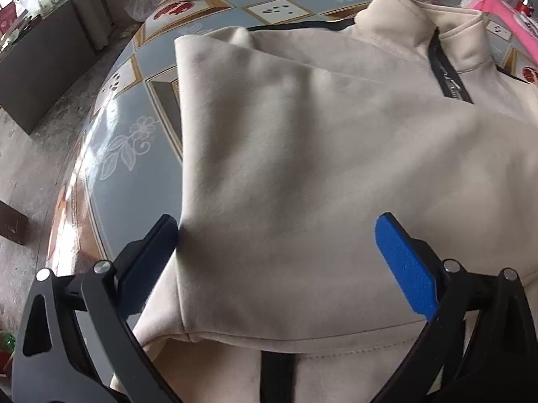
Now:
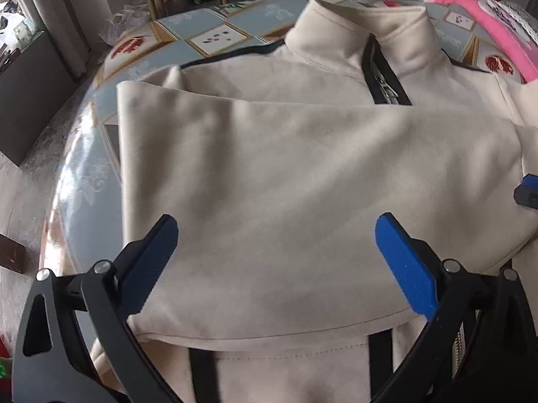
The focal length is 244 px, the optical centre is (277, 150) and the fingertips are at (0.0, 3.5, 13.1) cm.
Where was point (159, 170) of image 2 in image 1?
[232, 131]
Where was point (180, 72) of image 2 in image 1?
[248, 33]
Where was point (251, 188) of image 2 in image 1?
[337, 162]
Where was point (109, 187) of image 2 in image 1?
[156, 150]
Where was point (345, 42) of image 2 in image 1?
[416, 31]
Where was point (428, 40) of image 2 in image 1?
[482, 43]
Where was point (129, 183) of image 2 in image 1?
[195, 143]
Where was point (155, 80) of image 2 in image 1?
[221, 38]
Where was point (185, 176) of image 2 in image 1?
[265, 140]
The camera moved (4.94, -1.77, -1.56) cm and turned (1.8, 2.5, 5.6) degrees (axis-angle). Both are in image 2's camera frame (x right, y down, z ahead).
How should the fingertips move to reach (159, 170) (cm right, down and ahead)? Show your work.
Match in image 1: (232, 131)
Lens distortion: too large to triangulate
Depth by eye ≈ 15.3 cm
Right of the camera ≈ -8.1 cm
Down from the camera ≈ 1.4 cm
Offset = (right, down, depth) - fingertips = (-8.1, 1.4, 15.3) - (0.0, 3.5, 13.1) = (-8.1, -2.1, 2.2) cm
Would closing now pinch that exact spot? no
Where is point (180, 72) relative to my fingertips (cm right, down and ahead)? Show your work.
Match in image 1: (248, 33)
Lens distortion: too large to triangulate
Depth by eye ≈ 21.3 cm
Right of the camera ≈ -9.3 cm
Down from the camera ≈ -7.5 cm
Offset = (right, down, depth) - fingertips = (-9.3, -7.5, 21.3) - (0.0, 3.5, 13.1) = (-9.3, -11.0, 8.2) cm
Would closing now pinch that exact spot? no
